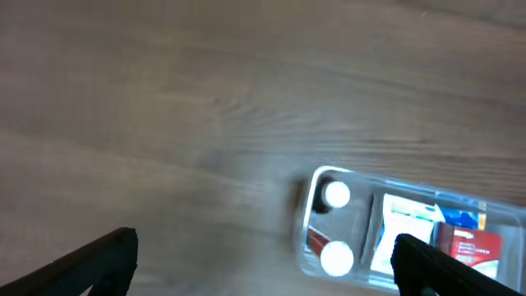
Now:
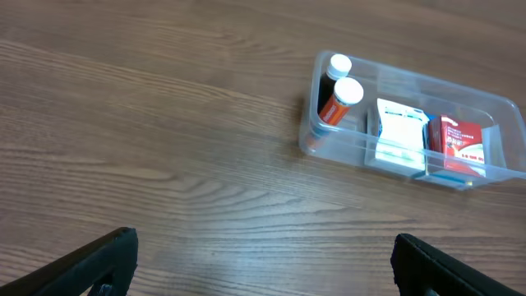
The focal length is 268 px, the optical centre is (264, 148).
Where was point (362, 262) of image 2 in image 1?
out of view
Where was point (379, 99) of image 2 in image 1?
[386, 195]
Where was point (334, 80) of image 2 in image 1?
[328, 207]
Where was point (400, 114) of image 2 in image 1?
[408, 214]
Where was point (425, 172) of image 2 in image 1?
hidden
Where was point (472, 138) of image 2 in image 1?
[487, 253]
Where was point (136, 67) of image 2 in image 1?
[121, 153]
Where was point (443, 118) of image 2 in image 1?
[456, 232]
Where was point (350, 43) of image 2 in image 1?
[367, 93]
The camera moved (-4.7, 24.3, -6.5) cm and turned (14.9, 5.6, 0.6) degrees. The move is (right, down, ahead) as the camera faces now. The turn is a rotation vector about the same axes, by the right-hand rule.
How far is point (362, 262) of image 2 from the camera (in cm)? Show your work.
Match in image 1: out of view, so can't triangulate
Estimated depth: about 36.4 cm
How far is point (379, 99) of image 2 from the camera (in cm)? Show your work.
Match in image 1: (386, 195)
Lens distortion: small
Without the rotation = (386, 195) rotated by (-14.9, -5.6, -0.6) degrees = (365, 267)
Shift in y = 267 - 99 = 168 px
Pixels from centre = 267 - 148 = 119 px
Depth = (focal length * move down - pixels from centre * move ahead) / shift = (268 * 24.3 - 119 * (-6.5)) / 168 = (6512.4 - (-773.5)) / 168 = 7285.9 / 168 = 43.4 cm
